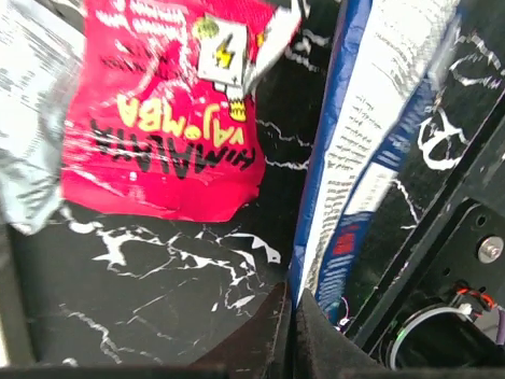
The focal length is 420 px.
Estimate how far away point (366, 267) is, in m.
0.27
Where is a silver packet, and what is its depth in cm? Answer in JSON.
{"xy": [20, 64], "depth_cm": 15.0}
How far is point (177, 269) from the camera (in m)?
0.23
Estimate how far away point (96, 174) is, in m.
0.17
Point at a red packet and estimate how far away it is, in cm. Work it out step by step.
Position in the image: (162, 144)
Edges: (78, 86), (254, 110)
Span in pixels = √((254 − 78)² + (110 − 86)²) = 178 px
Actual span ≈ 7.3 cm
Distance from the camera = focal length × actual span ÷ span in pixels = 420 × 7.3 ÷ 178 = 17.2 cm
